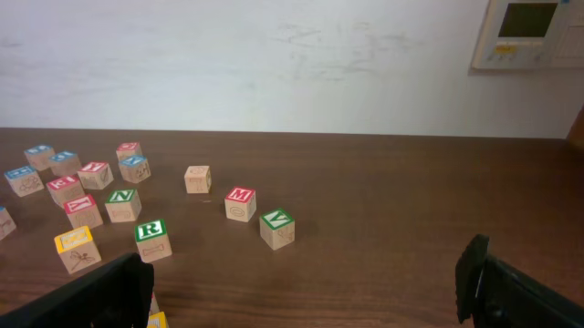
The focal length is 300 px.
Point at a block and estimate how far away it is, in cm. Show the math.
Position in the image: (78, 251)
Edges: (69, 232), (84, 267)
Apparent size = √((84 - 69)² + (267 - 232)²) = 38 px
Real size ≈ 4.0 cm
Depth = focal length · real size / apparent size = 300 · 4.0 / 38 = 31.6 cm
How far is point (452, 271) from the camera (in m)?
0.31
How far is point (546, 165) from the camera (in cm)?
51.8
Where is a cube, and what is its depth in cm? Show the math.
Position in the image: (23, 178)
Edges: (19, 169), (29, 193)
Apparent size = √((29 - 19)² + (193 - 169)²) = 26 px
Real size ≈ 3.8 cm
Depth = focal length · real size / apparent size = 300 · 3.8 / 26 = 43.8 cm
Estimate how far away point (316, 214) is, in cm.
39.1
